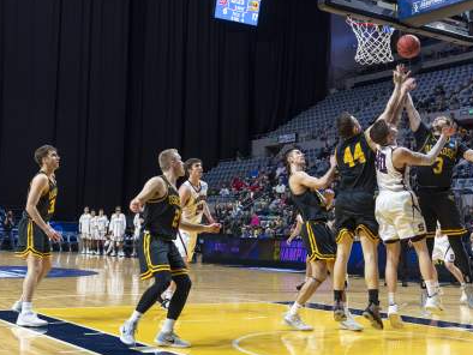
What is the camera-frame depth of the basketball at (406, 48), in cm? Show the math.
Edges: (408, 33), (408, 59)
True size across the line of sight ≈ 25.6 cm
Apparent size = 59 - 33 = 26 px
Focal length ≈ 700 px
Depth = focal length · true size / apparent size = 700 · 25.6 / 26 = 689.2 cm
